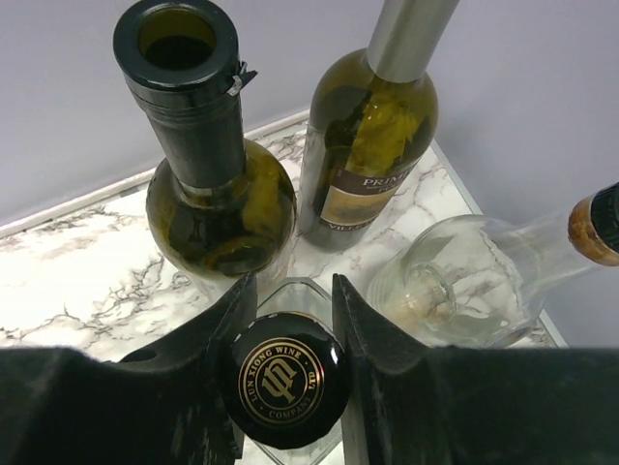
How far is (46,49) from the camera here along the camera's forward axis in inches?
9.45

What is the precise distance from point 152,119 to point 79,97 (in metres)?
0.234

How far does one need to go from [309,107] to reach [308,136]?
0.205 meters

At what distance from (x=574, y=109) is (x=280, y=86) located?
0.261m

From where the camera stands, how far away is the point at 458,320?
227mm

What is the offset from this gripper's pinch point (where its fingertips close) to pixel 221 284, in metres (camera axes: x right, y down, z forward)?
(-0.041, 0.006, 0.046)

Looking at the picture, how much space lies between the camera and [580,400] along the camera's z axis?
0.031 meters

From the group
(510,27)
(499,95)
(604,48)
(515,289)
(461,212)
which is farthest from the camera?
(461,212)

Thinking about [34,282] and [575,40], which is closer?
[575,40]

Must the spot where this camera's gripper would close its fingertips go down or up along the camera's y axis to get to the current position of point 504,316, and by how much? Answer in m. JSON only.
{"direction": "down", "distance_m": 0.026}

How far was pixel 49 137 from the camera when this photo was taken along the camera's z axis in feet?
0.988

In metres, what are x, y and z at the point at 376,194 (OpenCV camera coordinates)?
(0.041, -0.026, 0.245)

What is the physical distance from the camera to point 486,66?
368 millimetres

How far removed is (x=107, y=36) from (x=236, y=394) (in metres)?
0.264

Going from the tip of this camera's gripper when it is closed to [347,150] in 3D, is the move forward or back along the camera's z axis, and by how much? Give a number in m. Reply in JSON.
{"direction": "forward", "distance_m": 0.062}

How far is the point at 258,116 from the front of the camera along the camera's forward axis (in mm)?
406

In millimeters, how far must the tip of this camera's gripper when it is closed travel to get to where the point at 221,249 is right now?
44

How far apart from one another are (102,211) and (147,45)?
12.86 inches

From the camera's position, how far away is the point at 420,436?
39mm

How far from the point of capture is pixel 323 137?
219 mm

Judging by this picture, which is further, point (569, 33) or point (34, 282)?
point (34, 282)

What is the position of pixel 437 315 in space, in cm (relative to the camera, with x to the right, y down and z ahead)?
(7.8, 5.0, 23.7)

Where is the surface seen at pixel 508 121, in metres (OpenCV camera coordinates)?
(0.193, -0.112, 0.372)

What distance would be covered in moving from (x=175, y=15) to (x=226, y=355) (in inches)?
3.29

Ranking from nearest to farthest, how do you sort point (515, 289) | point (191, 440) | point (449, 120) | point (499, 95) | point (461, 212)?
point (191, 440)
point (515, 289)
point (499, 95)
point (461, 212)
point (449, 120)

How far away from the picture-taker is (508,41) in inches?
13.15
